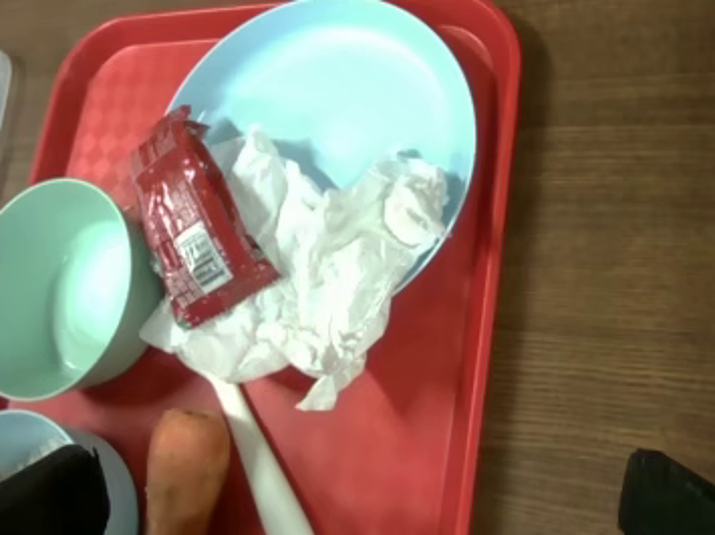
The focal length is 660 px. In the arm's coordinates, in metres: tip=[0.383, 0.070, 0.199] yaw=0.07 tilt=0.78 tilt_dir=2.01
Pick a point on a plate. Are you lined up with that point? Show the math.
Plate: at (335, 71)
Where the gripper would land if it went straight down: (519, 448)
Offset right in the picture ≈ -0.088 m
Offset up in the picture ≈ 0.199 m
Picture right, in the arm's axes = (cos(yaw), sin(yaw)) = (cos(0.07), sin(0.07)) = (0.998, 0.070)
Picture up, in the arm's axes = (-sin(yaw), cos(yaw)) = (-0.070, 0.998)
Move = offset right · picture right + offset up · picture up = -0.088 · (0.998, 0.070) + 0.199 · (-0.070, 0.998) = (-0.102, 0.192) m
Target = tip + move = (0.383, 0.070) + (-0.102, 0.192) = (0.281, 0.262) m
Length of the move = √((-0.102)² + 0.192²) = 0.217 m
Lined up (within 0.02 m)? 0.217 ≥ 0.02, so no
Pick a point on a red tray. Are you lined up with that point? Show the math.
Red tray: at (379, 455)
Where the gripper would land if it went straight down: (519, 448)
Offset right in the picture ≈ -0.063 m
Offset up in the picture ≈ -0.004 m
Picture right, in the arm's axes = (cos(yaw), sin(yaw)) = (cos(0.07), sin(0.07)) = (0.998, 0.070)
Picture up, in the arm's axes = (-sin(yaw), cos(yaw)) = (-0.070, 0.998)
Move = offset right · picture right + offset up · picture up = -0.063 · (0.998, 0.070) + (-0.004) · (-0.070, 0.998) = (-0.063, -0.008) m
Target = tip + move = (0.383, 0.070) + (-0.063, -0.008) = (0.320, 0.062) m
Length of the move = √((-0.063)² + (-0.008)²) = 0.064 m
Lined up (within 0.02 m)? 0.064 ≥ 0.02, so no
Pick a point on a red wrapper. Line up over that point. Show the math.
Red wrapper: at (214, 264)
Where the gripper would land if it went straight down: (519, 448)
Offset right in the picture ≈ -0.135 m
Offset up in the picture ≈ 0.084 m
Picture right, in the arm's axes = (cos(yaw), sin(yaw)) = (cos(0.07), sin(0.07)) = (0.998, 0.070)
Picture up, in the arm's axes = (-sin(yaw), cos(yaw)) = (-0.070, 0.998)
Move = offset right · picture right + offset up · picture up = -0.135 · (0.998, 0.070) + 0.084 · (-0.070, 0.998) = (-0.141, 0.074) m
Target = tip + move = (0.383, 0.070) + (-0.141, 0.074) = (0.242, 0.144) m
Length of the move = √((-0.141)² + 0.074²) = 0.159 m
Lined up before the move (within 0.02 m)? 0.159 ≥ 0.02, so no
